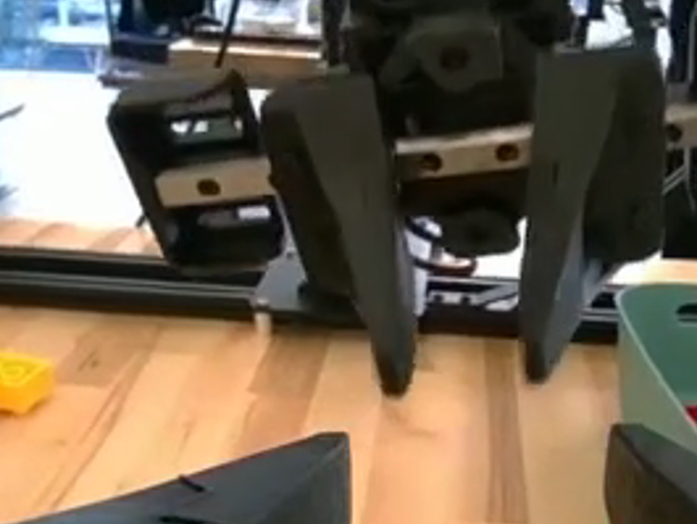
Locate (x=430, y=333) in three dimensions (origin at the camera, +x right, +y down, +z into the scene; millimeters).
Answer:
(62, 54, 635)

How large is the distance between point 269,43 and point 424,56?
5.673 feet

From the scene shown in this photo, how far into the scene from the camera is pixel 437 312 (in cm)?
63.3

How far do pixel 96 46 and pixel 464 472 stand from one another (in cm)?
418.3

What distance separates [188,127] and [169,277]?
47.8 centimetres

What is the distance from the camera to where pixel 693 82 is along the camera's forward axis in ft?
0.693

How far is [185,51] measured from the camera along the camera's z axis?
1800 millimetres

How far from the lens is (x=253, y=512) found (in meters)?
0.071

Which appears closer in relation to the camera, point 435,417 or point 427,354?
point 435,417

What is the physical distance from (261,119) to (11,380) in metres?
0.375

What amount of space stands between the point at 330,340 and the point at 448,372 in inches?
3.65

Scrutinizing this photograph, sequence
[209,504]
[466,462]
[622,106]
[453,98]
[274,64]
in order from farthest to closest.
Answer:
1. [274,64]
2. [466,462]
3. [453,98]
4. [622,106]
5. [209,504]

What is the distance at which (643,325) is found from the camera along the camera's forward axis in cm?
52.9

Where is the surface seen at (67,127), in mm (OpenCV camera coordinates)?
(-1354, -642, 4256)

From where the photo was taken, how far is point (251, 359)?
593 millimetres

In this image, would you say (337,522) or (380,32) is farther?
(380,32)

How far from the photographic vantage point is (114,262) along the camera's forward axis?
710mm

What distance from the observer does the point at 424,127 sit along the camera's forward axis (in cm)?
22.2

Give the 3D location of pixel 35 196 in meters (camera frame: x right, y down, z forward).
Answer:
(-1.199, -0.248, 3.375)

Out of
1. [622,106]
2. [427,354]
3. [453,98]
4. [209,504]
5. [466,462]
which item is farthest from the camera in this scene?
[427,354]

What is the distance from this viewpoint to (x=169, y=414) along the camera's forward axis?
52.6cm

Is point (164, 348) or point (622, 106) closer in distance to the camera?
point (622, 106)

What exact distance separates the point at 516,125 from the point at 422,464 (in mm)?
302
